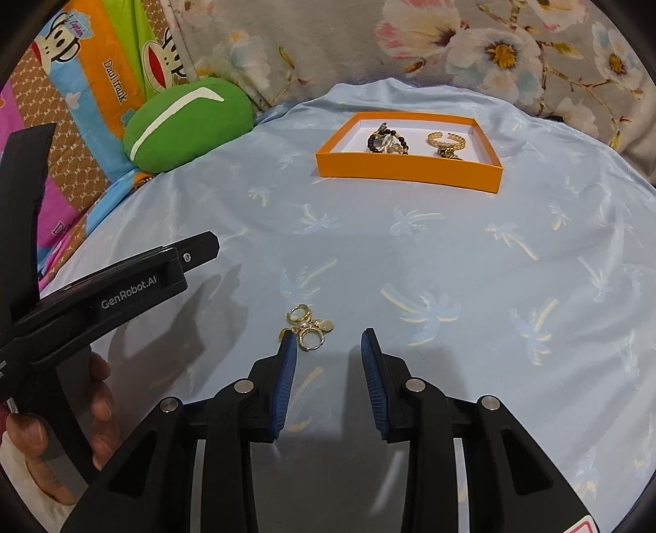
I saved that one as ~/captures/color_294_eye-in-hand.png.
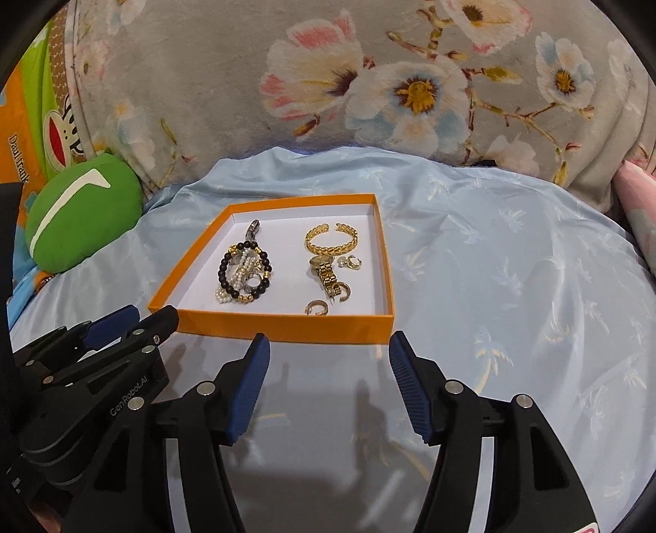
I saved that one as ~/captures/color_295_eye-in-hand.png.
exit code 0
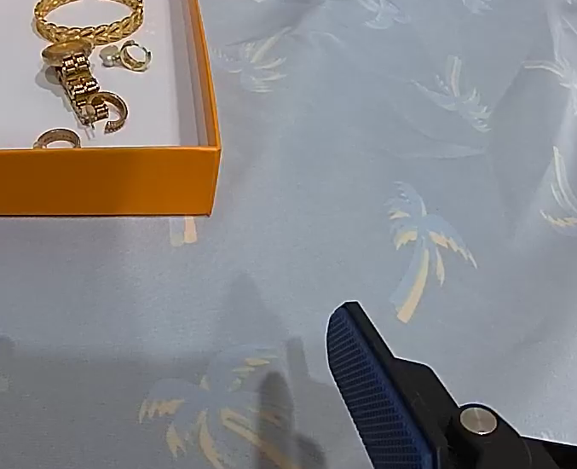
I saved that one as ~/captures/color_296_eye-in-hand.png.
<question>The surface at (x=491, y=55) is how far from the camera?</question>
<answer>About 27.8 cm.</answer>
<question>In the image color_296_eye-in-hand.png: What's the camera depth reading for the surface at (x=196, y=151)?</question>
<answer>About 15.8 cm.</answer>
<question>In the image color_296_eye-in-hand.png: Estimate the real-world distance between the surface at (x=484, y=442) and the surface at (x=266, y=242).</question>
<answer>About 11.5 cm.</answer>
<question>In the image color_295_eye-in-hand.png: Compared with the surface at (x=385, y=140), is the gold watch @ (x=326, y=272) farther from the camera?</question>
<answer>No.</answer>
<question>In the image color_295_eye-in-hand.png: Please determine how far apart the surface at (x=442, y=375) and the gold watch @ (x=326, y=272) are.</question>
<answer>About 16.1 cm.</answer>
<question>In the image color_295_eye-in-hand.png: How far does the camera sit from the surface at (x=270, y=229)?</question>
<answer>About 32.5 cm.</answer>
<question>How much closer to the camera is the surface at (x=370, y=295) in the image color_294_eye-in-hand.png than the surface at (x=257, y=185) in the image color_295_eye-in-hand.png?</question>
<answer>23.1 cm.</answer>
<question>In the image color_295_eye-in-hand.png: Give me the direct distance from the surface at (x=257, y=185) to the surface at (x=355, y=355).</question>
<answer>About 32.9 cm.</answer>
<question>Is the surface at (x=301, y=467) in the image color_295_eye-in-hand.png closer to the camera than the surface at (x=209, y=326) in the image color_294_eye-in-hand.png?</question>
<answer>Yes.</answer>
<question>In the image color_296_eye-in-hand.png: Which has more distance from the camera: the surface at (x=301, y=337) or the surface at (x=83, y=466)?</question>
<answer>The surface at (x=301, y=337).</answer>
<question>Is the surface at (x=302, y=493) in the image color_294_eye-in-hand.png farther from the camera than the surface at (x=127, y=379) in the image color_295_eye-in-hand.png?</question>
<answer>Yes.</answer>
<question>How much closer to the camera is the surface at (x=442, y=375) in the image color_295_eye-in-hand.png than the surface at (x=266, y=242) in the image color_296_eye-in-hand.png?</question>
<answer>9.7 cm.</answer>
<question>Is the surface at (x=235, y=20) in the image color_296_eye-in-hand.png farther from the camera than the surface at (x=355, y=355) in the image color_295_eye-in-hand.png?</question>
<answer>Yes.</answer>
